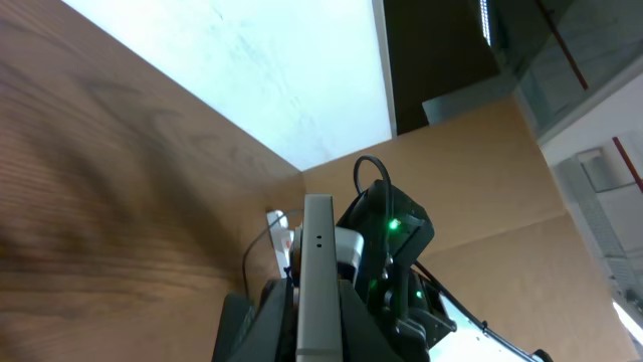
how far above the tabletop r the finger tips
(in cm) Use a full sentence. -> The fingertips are 25.6 centimetres off the tabletop.
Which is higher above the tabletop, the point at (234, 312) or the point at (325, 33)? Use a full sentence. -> Of the point at (234, 312) and the point at (325, 33), the point at (325, 33) is higher.
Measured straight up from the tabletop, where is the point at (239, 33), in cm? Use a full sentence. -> Measured up from the tabletop, the point at (239, 33) is at 14.9 centimetres.
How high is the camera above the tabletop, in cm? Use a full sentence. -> The lens's height over the tabletop is 28.4 centimetres.
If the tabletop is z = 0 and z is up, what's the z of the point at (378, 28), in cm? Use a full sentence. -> Relative to the tabletop, the height of the point at (378, 28) is 36.1 centimetres.
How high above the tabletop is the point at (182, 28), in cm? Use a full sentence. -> The point at (182, 28) is 8.3 centimetres above the tabletop.
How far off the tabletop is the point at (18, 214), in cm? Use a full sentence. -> Relative to the tabletop, the height of the point at (18, 214) is 0.0 centimetres.
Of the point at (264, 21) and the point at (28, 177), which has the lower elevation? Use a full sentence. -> Of the point at (264, 21) and the point at (28, 177), the point at (28, 177) is lower.
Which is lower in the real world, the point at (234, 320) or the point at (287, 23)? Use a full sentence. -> Of the point at (234, 320) and the point at (287, 23), the point at (234, 320) is lower.
